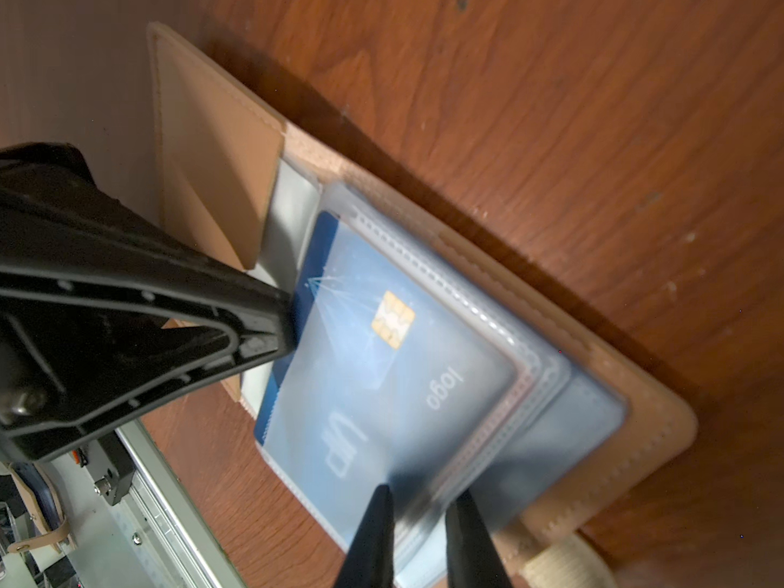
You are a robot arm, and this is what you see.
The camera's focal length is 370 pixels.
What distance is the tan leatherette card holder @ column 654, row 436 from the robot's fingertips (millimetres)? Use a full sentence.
The gap from the gripper tips to the tan leatherette card holder @ column 654, row 436 is around 58 mm.
